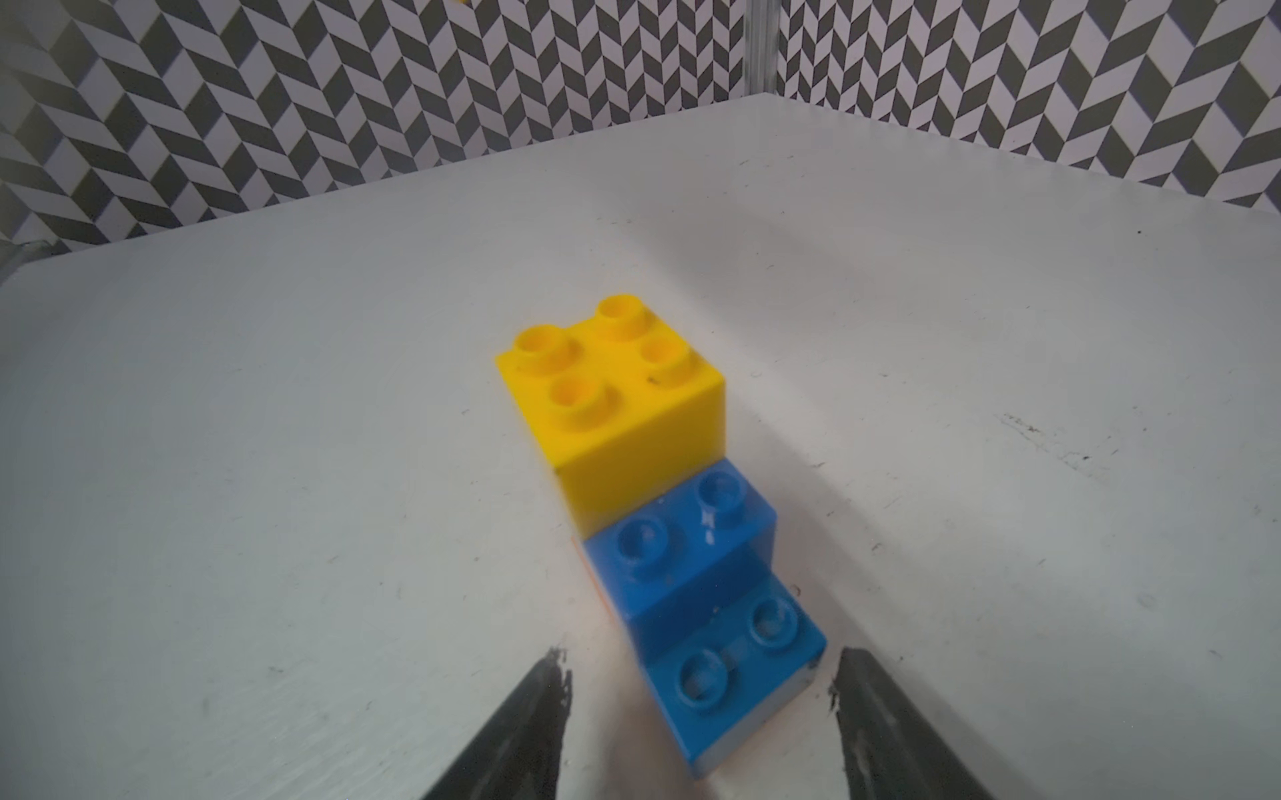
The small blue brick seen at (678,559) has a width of 3 centimetres.
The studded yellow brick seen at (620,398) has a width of 3 centimetres.
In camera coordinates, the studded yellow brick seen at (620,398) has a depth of 8 centimetres.
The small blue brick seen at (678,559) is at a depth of 8 centimetres.
